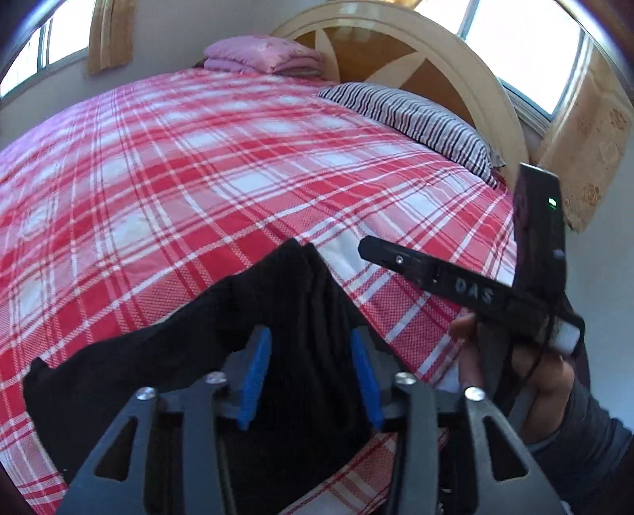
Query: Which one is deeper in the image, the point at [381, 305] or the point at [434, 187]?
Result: the point at [434, 187]
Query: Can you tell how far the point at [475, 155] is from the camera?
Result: 20.1 inches
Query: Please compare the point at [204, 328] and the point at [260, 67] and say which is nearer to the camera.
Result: the point at [204, 328]
